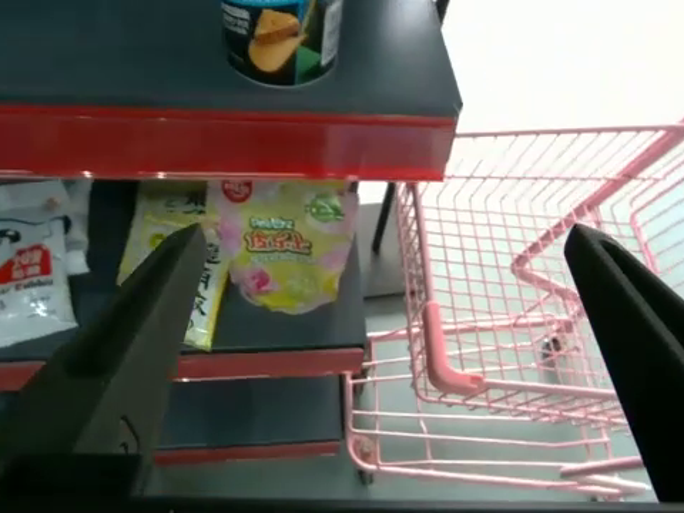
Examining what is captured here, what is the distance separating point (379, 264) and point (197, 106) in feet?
3.291

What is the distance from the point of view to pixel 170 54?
0.267 metres

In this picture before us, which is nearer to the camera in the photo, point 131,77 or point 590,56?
point 131,77

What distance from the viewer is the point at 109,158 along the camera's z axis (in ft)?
0.850

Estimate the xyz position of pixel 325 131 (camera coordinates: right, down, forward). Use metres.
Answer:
(-0.010, -0.071, 0.265)

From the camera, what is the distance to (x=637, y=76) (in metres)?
1.979

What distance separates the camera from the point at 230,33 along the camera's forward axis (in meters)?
0.245

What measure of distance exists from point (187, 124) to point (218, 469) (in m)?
0.934

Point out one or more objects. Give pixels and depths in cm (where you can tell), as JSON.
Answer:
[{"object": "pink wire cart", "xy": [453, 379]}, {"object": "green-black can", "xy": [281, 29], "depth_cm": 23.2}]

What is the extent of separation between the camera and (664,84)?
1.980 metres

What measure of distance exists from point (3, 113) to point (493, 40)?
6.856 ft

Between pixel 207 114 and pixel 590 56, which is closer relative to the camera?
pixel 207 114

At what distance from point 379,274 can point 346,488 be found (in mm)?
510

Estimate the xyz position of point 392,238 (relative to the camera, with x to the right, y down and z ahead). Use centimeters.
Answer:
(13.6, -4.8, 127.7)

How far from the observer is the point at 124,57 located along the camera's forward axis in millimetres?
263

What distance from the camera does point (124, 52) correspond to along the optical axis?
0.265 m

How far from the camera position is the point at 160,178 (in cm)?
26.9
